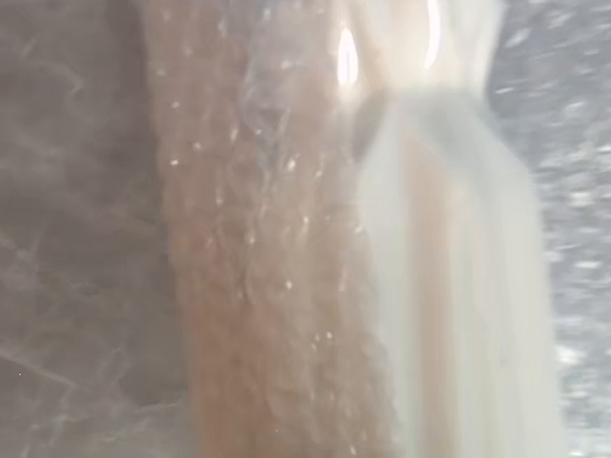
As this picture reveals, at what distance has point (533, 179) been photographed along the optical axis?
0.508ft

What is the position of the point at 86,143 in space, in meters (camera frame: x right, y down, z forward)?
(-0.068, -0.025, 0.169)

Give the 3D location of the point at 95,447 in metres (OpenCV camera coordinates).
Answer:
(-0.064, 0.061, 0.164)

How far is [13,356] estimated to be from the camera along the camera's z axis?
0.17m

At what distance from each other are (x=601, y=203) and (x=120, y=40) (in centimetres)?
14.0

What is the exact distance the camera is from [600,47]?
155mm

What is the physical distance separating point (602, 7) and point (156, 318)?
14.3 centimetres

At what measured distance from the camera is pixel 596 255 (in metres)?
0.15

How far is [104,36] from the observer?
0.17 metres

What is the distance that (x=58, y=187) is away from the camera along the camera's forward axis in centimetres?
16.9

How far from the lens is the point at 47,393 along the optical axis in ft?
0.55

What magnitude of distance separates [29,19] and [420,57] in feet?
0.40

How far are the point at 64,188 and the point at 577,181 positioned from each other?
144 millimetres

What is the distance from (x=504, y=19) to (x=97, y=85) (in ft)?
0.38

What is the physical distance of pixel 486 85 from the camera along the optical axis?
157 mm

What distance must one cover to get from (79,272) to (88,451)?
50mm

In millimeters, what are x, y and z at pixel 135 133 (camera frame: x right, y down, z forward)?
(-52, -27, 168)

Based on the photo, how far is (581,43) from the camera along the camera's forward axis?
0.16m
